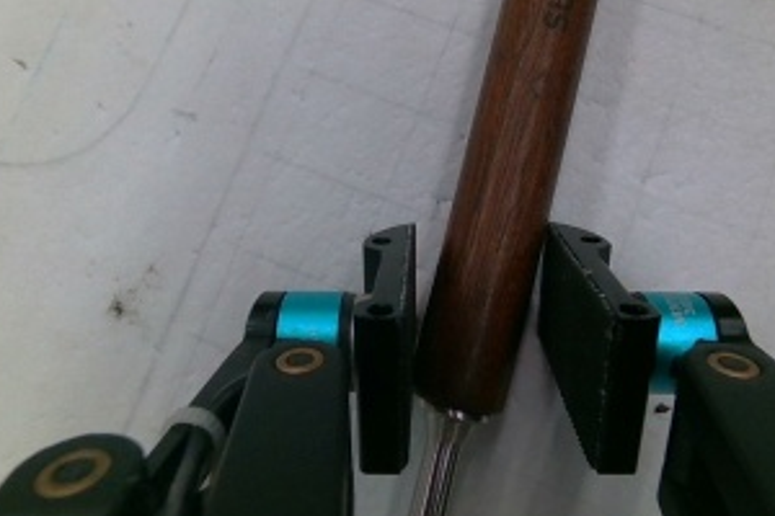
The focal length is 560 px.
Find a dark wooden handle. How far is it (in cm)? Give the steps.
Position in the image: (474, 323)
Opposite edges: (467, 158), (557, 180)
Size in the image = √((557 - 467)² + (180 - 158)²) = 93 px
True size ≈ 1.5 cm
Depth = focal length · true size / size in the image = 560 · 1.5 / 93 = 9.0 cm
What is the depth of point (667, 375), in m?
0.073
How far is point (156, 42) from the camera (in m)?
0.120
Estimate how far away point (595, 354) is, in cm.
7.4
